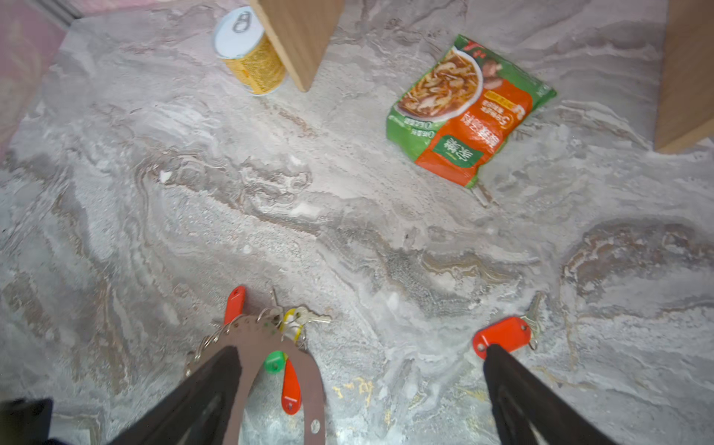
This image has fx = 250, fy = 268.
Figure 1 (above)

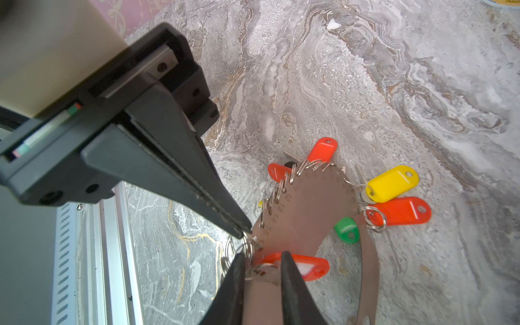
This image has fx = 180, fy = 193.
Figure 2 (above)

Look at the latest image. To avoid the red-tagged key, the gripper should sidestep left.
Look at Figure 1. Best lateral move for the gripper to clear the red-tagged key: left.
